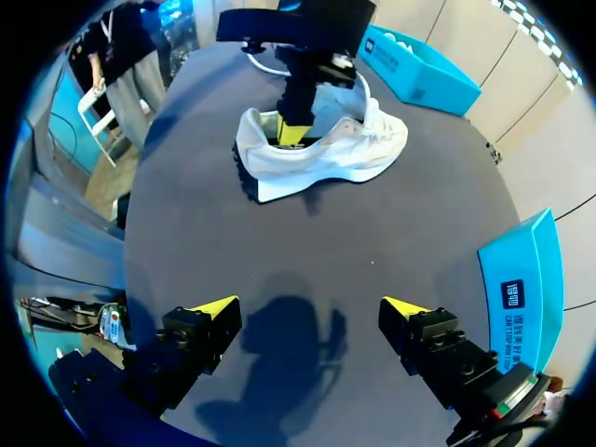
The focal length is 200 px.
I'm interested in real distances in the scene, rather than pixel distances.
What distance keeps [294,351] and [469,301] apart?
1.041 ft

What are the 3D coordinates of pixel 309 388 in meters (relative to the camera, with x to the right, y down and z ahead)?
(-0.002, 0.215, 0.199)

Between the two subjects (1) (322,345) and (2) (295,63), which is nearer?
(2) (295,63)

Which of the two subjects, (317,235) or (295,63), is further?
(317,235)

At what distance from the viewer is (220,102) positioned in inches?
13.26

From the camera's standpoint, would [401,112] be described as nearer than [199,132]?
No

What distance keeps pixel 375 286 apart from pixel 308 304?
95mm

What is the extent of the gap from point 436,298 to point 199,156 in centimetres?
46.3

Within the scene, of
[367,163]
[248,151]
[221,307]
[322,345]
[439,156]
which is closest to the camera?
[221,307]

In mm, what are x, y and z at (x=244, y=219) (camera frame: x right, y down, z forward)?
(-93, -14, 262)

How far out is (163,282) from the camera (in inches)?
8.64

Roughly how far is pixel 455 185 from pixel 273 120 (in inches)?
14.86

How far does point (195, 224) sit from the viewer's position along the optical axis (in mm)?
252

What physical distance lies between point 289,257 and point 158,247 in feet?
0.679

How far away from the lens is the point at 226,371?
7.65 inches

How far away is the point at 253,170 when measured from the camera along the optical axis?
0.702ft

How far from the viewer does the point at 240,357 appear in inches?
8.05

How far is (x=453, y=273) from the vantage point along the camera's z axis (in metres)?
0.269

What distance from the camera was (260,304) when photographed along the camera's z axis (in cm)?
23.0

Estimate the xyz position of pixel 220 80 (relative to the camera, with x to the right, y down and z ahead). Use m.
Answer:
(-0.244, -0.398, 0.370)

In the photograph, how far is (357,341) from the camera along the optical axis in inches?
8.91

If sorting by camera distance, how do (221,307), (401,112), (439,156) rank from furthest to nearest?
(401,112) → (439,156) → (221,307)

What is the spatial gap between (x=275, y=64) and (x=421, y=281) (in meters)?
0.633
